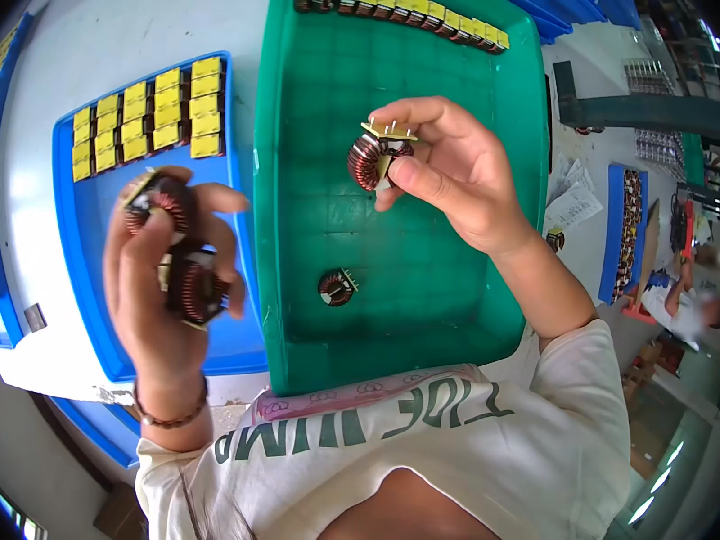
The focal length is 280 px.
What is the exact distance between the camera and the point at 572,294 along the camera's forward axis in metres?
0.20

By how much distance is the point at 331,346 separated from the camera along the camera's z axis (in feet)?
1.01

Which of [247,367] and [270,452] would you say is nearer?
[270,452]

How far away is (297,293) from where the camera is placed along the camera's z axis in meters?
0.29

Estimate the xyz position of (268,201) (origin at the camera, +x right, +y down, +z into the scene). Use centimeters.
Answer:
(-6.6, -4.9, 18.9)

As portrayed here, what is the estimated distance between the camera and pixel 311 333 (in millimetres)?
305

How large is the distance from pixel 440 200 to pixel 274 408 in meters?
0.20

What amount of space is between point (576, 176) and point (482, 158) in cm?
36.2

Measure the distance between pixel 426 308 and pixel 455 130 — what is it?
0.24 m

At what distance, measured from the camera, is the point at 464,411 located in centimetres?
19.9

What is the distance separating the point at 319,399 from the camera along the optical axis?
21.6cm

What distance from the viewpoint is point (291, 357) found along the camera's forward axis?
10.94 inches

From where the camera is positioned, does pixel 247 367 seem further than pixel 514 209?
Yes

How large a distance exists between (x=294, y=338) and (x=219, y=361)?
0.294 feet

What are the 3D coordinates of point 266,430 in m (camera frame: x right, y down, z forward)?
(-0.067, 0.114, 0.166)

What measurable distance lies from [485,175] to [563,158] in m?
0.34

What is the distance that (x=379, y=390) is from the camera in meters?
0.22

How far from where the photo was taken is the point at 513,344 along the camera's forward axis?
0.29 m

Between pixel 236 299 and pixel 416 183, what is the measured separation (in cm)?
11.4

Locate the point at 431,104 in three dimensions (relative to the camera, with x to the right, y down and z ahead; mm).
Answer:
(39, -92, 131)
